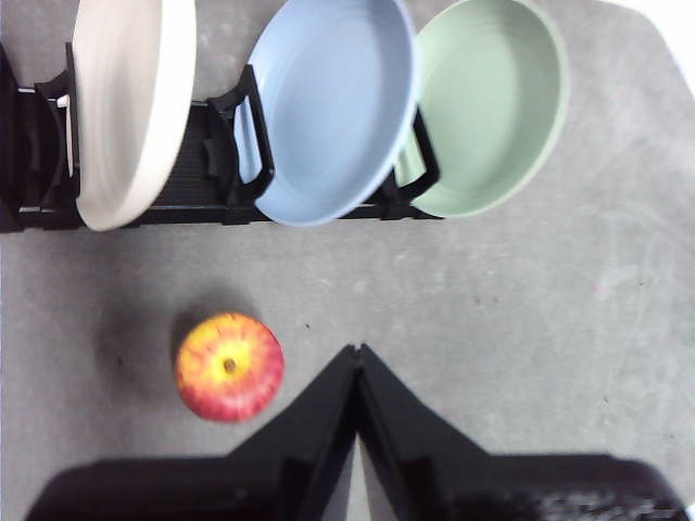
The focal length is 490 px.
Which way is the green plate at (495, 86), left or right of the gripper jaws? right
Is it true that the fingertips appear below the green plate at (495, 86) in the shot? Yes.
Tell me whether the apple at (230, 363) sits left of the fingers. Yes.
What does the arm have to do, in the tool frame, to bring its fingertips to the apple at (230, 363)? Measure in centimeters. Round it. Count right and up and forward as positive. -8, -11, 18
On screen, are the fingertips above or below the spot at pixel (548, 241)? Below.
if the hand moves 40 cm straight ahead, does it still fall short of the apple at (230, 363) No.
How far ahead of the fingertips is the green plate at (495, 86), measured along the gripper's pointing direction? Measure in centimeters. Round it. 37
